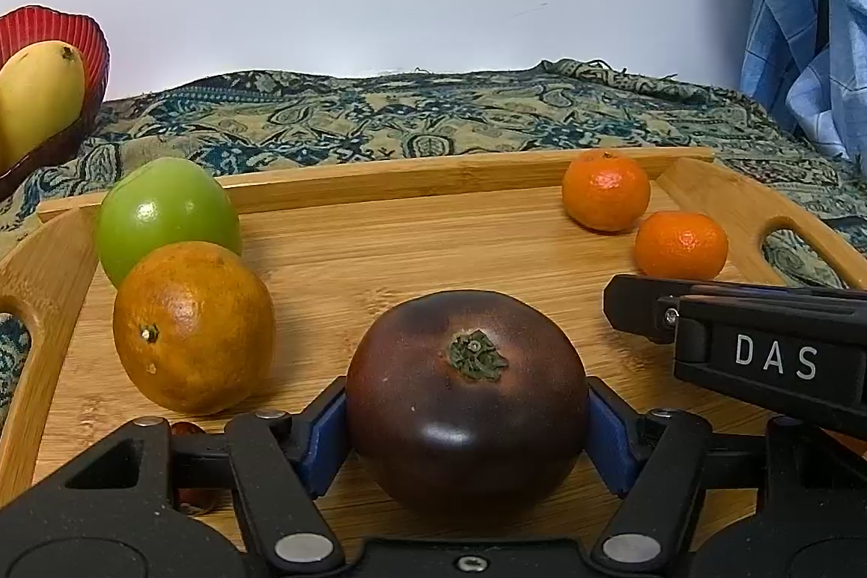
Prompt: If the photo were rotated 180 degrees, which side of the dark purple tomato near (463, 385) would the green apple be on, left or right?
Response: Right

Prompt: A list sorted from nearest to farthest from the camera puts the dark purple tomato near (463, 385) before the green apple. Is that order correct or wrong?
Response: Correct

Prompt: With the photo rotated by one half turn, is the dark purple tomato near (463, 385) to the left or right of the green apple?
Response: Left

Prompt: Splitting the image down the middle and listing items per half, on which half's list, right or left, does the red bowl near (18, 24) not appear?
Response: Right

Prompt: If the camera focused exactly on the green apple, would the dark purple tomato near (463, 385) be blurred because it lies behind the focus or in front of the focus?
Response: In front of the focus

